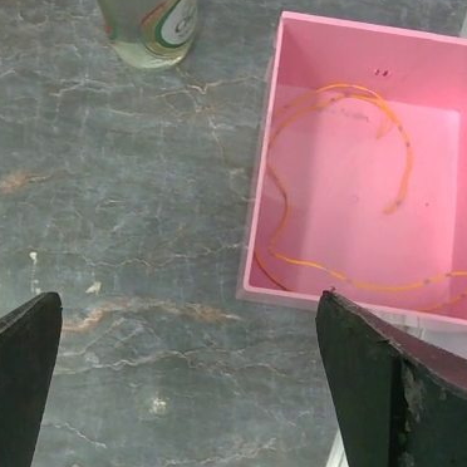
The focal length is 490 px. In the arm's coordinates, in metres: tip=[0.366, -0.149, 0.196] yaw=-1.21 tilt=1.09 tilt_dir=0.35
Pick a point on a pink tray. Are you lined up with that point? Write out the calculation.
Pink tray: pixel (456, 91)
Going straight down, the gripper lands at: (182, 331)
Offset right in the image ≈ 0.187 m
Offset up in the image ≈ 0.158 m
Image right, in the arm's axes = (cos(yaw), sin(yaw)) = (cos(-1.21), sin(-1.21)) = (0.353, -0.936)
Image up, in the arm's axes = (-sin(yaw), cos(yaw)) = (0.936, 0.353)
Move = offset right × image right + offset up × image up = 0.187 × (0.353, -0.936) + 0.158 × (0.936, 0.353) = (0.214, -0.119) m
Goal = tip + move = (0.366, -0.149) + (0.214, -0.119) = (0.580, -0.268) m
Length of the move = √(0.214² + (-0.119)²) = 0.245 m
Lined up (within 0.02 m)? 0.245 ≥ 0.02, so no
